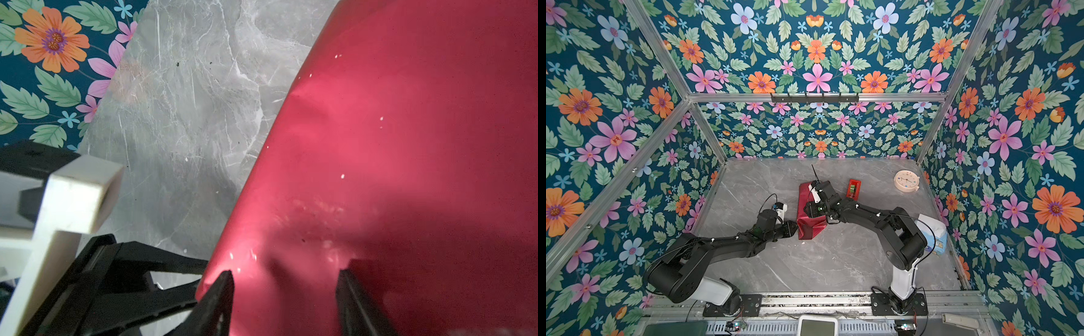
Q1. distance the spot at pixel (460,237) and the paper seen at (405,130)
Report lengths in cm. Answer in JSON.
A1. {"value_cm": 4.6}

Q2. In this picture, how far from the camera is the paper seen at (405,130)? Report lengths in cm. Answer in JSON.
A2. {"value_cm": 8.8}

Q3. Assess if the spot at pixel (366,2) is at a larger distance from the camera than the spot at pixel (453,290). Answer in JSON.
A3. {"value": true}

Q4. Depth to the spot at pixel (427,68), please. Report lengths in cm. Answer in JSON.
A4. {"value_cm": 8.7}

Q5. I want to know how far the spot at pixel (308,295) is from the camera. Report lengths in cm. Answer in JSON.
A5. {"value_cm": 10.0}

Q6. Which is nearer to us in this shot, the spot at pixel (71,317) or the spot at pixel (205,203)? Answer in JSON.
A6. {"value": "spot at pixel (71,317)"}

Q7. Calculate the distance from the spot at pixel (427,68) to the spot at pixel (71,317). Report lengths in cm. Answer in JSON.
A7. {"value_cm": 21.3}

